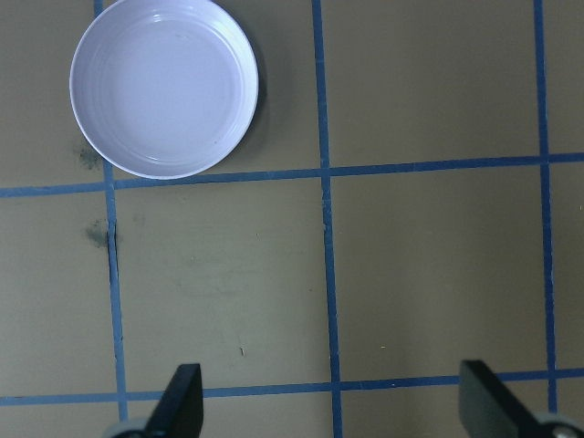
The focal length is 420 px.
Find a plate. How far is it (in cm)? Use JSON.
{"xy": [164, 87], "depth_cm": 46.4}
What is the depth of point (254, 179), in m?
0.47
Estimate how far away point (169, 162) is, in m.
0.46
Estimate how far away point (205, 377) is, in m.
0.47
